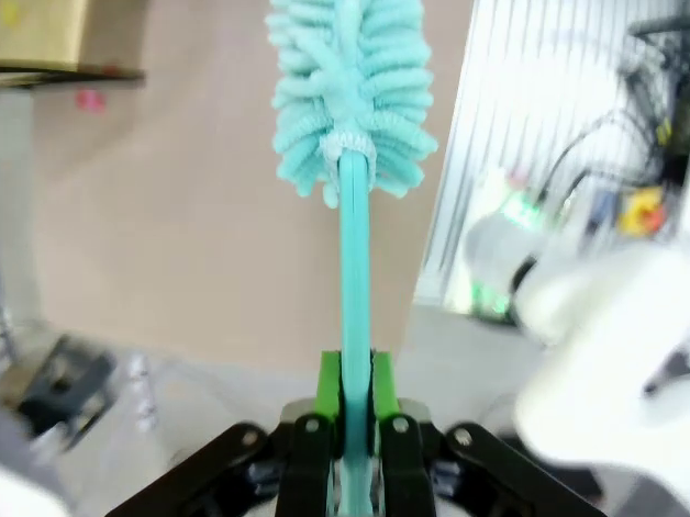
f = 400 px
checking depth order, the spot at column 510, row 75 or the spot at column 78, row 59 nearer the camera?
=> the spot at column 78, row 59
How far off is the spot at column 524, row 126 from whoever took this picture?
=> 0.599 m
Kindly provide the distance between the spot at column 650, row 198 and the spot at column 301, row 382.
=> 1.432 m
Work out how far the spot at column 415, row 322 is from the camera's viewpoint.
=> 1.506 m
